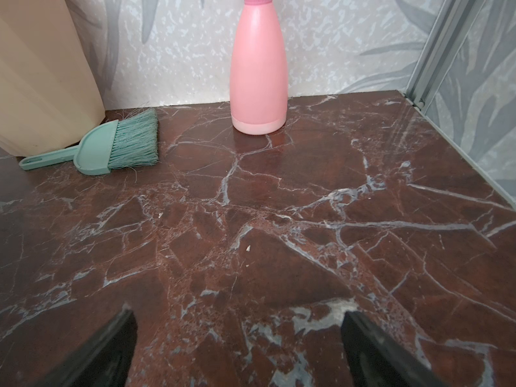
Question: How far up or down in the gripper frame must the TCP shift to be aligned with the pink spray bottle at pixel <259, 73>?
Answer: Nudge it 94 millimeters up.

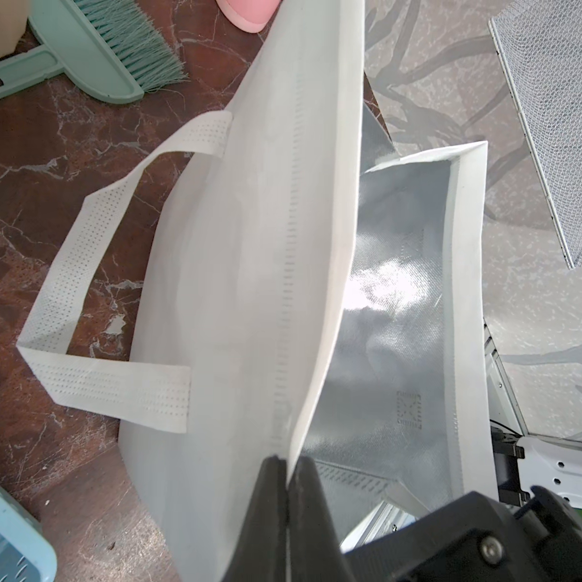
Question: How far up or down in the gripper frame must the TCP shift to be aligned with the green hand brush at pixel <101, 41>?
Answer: Nudge it 150 millimeters up.

